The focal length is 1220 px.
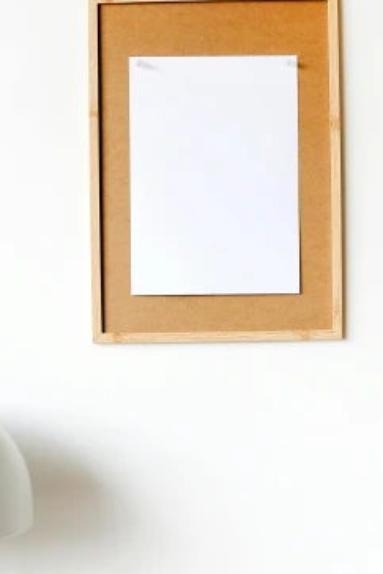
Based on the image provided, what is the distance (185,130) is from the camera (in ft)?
5.40

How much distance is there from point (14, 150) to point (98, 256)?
19cm

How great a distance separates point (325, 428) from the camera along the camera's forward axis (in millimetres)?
1634

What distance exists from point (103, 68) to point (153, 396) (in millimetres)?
448

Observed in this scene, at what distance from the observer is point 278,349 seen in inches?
64.5

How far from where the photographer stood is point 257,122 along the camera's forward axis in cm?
164

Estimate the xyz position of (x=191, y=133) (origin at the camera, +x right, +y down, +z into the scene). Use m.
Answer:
(0.00, -0.21, 1.64)

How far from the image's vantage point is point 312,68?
1645 millimetres

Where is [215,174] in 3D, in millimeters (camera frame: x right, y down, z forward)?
(32, -152, 1639)

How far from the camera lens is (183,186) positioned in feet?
5.39

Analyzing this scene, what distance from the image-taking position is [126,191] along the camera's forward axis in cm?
164

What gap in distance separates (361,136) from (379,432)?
400 mm

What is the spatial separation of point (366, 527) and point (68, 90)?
0.71 m

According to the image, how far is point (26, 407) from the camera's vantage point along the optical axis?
1643 mm

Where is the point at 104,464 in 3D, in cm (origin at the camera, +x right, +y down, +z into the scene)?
(-12, 24, 164)

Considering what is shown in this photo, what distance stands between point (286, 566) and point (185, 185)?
0.53m

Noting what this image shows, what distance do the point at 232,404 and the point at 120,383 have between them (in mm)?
153

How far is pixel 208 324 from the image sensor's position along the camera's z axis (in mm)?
1636
